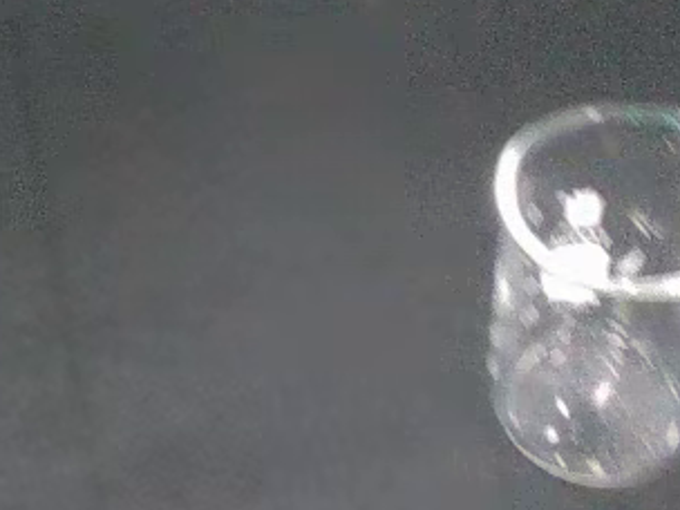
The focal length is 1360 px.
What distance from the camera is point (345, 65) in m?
0.434

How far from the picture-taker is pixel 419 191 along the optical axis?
397 mm

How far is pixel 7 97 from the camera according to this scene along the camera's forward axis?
43.0 centimetres

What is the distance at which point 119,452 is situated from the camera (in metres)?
0.341

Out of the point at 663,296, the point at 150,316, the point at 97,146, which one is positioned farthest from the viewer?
the point at 97,146

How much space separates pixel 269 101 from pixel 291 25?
3.7 centimetres

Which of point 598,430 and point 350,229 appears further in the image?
point 350,229

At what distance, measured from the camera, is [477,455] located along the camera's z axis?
33.8cm

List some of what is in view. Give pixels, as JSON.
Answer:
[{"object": "beaker", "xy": [625, 289]}]

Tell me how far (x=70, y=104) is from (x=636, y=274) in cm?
19.1

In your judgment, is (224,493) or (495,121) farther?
(495,121)

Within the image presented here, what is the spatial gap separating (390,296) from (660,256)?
7.8 centimetres

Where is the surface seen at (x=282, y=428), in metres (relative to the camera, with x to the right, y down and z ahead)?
(-0.014, 0.044, 0.344)

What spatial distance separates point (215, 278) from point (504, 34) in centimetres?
13.3

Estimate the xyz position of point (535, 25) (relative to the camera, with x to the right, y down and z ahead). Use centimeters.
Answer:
(6.3, -7.5, 44.4)

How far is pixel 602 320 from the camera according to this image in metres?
0.289

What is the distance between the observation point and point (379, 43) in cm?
44.1

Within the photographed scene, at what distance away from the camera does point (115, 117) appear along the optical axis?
1.385 feet
